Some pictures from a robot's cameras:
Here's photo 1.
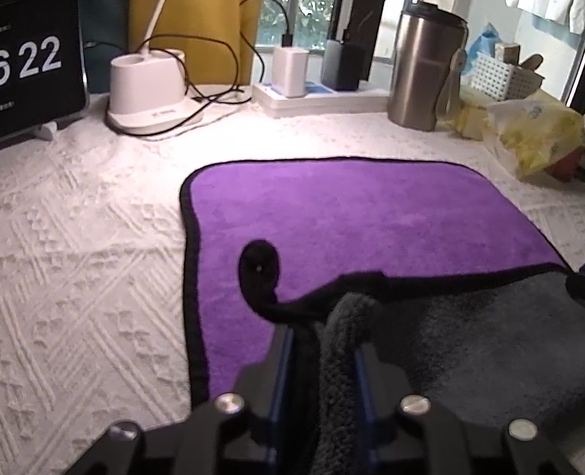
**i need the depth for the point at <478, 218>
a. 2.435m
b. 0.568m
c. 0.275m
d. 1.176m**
c

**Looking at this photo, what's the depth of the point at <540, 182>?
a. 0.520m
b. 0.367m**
b

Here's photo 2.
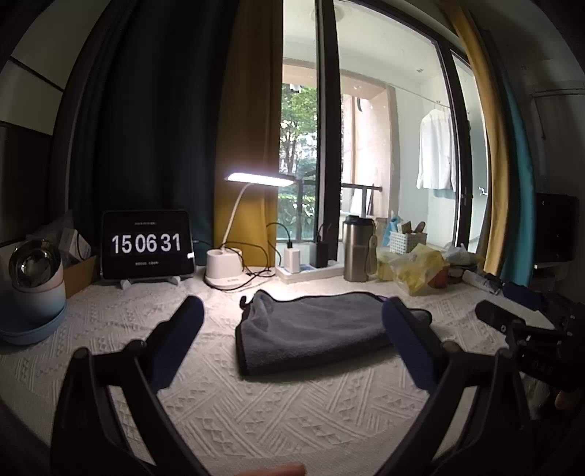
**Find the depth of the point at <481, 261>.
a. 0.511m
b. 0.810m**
a

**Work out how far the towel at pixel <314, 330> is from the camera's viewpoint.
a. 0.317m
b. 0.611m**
a

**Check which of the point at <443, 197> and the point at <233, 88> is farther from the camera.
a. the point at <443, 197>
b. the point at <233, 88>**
a

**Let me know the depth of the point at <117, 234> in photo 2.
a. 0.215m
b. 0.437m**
b

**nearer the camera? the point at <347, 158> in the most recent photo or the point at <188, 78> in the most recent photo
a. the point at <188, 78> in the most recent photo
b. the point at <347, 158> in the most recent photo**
a

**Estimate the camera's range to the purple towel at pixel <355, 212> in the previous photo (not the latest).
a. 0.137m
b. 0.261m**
b

